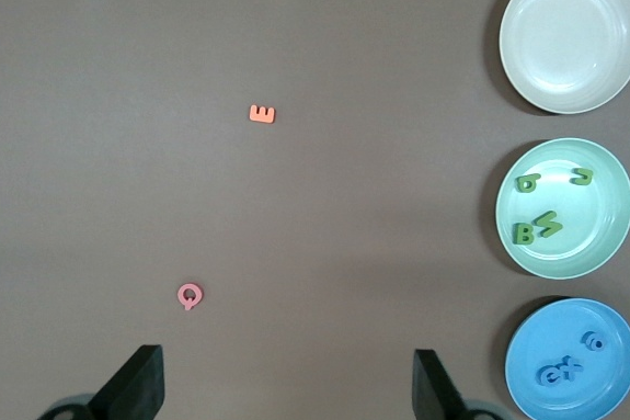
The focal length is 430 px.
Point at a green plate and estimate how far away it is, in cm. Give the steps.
Position in the image: (586, 241)
Edges: (513, 259), (615, 157)
Size in the image = sqrt((615 - 513)^2 + (259 - 157)^2) = 144 px
Real size: about 19.8 cm
Distance = focal length * real size / size in the image = 430 * 19.8 / 144 = 59.1 cm
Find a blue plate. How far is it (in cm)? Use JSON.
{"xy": [542, 336], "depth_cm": 62.3}
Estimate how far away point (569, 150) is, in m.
0.589
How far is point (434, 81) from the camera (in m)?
0.583
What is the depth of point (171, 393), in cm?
61.2
